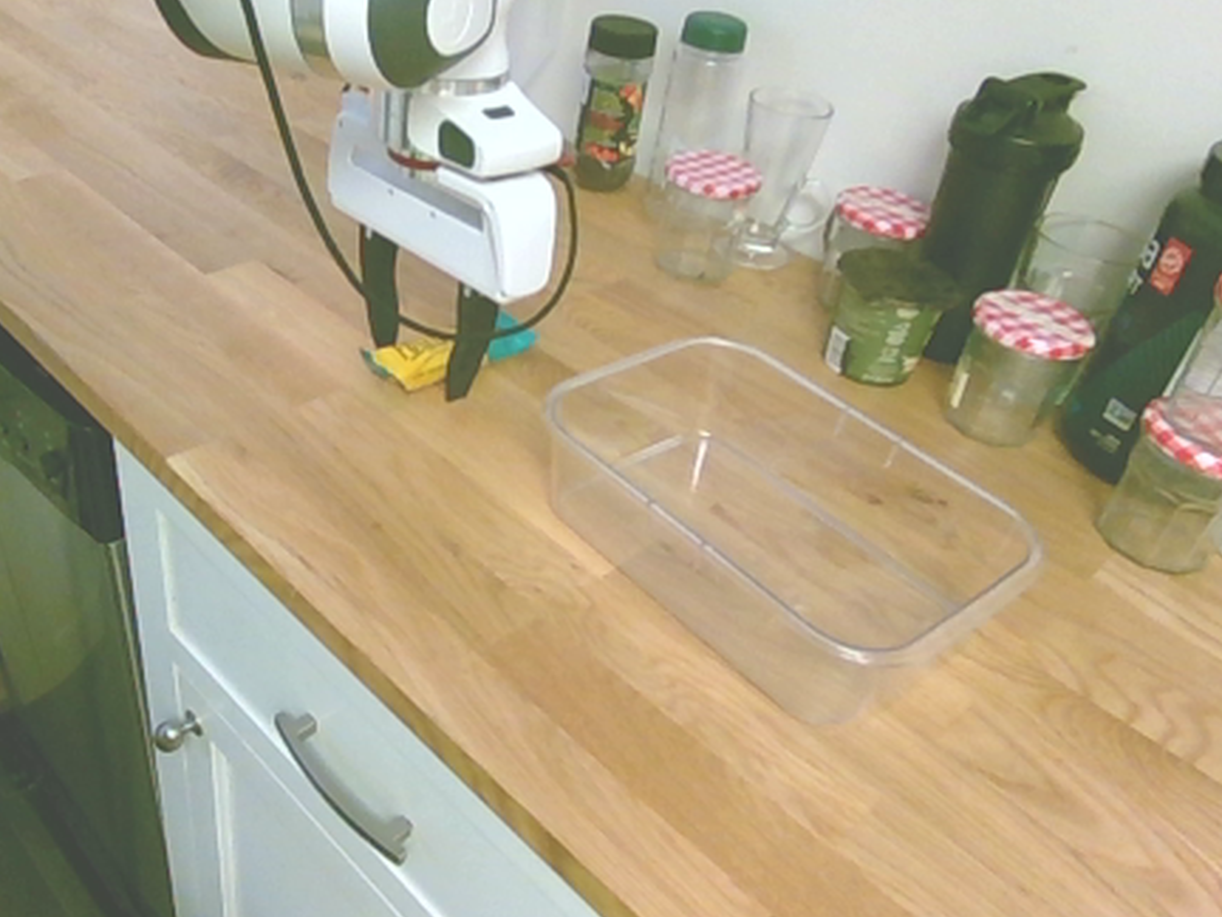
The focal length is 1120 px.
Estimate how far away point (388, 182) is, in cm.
74.3
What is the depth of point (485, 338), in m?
0.757
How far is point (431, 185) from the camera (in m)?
0.713
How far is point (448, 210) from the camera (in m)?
0.708
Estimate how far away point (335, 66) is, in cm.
58.3
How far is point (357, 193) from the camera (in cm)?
77.4
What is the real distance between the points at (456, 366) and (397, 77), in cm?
22.7
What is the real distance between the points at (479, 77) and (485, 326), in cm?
16.2
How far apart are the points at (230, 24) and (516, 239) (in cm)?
19.8
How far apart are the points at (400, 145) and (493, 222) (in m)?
0.079
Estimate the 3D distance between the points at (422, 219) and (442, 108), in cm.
8.6
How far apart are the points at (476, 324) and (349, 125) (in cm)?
16.2
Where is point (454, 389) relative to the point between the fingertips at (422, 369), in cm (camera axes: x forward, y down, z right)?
-4.1, 1.7, 2.4
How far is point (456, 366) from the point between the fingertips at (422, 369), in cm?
5.8
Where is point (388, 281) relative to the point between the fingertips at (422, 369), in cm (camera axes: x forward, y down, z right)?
-0.7, -6.3, -2.4
